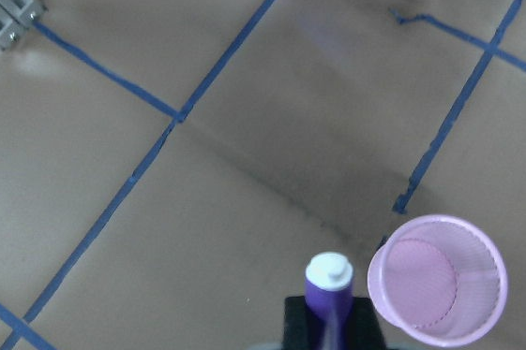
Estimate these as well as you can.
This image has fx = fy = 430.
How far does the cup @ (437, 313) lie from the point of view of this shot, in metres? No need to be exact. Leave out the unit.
0.38
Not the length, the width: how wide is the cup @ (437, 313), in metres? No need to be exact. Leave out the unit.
0.09
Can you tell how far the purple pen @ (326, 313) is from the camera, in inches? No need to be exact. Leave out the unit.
6
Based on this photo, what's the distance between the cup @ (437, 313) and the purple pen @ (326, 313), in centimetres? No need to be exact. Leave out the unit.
28
